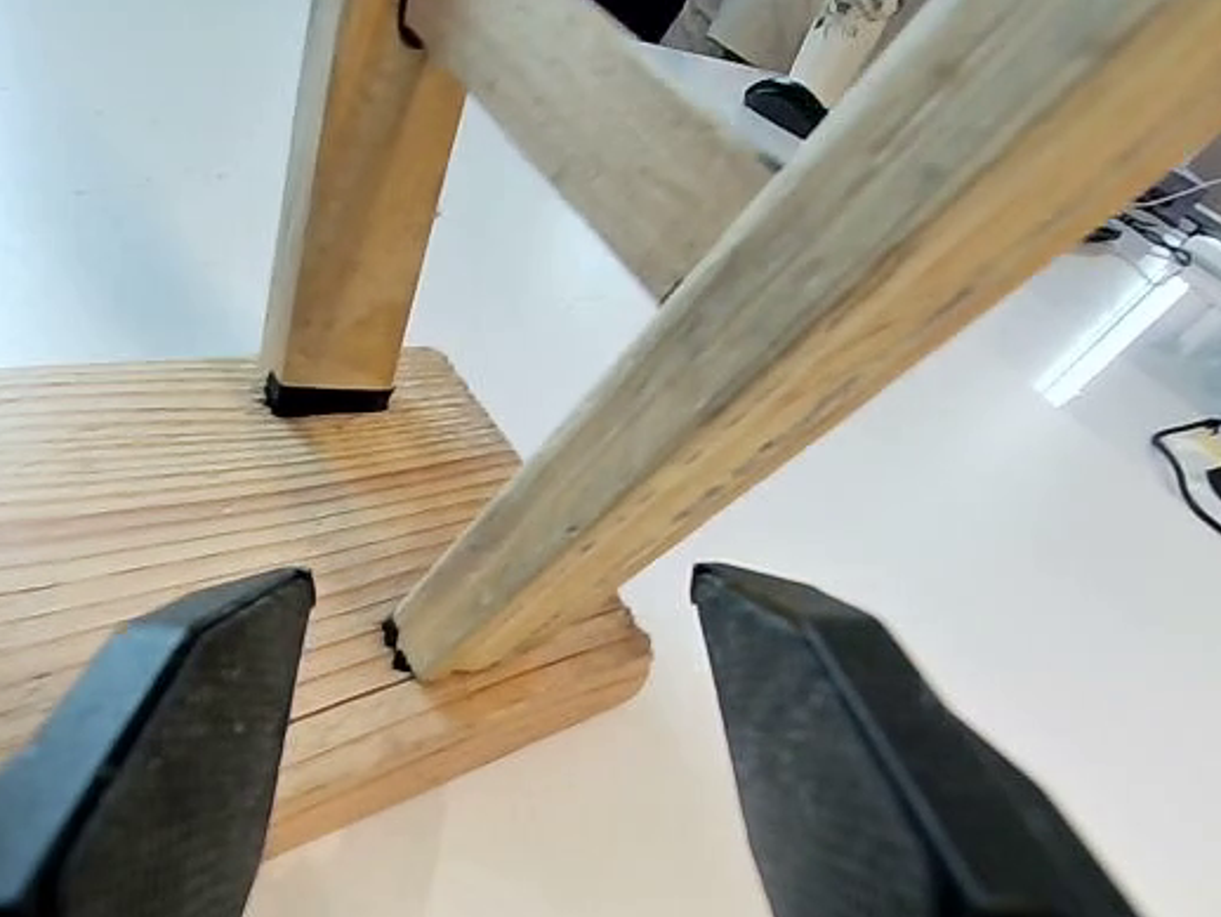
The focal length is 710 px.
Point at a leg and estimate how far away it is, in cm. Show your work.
Position in the image: (378, 111)
Opposite edges: (289, 168), (439, 189)
Apparent span = sqrt((439 - 289)^2 + (189 - 168)^2) = 151 px
Physical span ≈ 3.3 cm
Distance from the camera = focal length * physical span / apparent span = 710 * 3.3 / 151 = 15.5 cm
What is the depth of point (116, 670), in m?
0.067
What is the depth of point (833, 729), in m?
0.064
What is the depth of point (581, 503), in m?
0.105
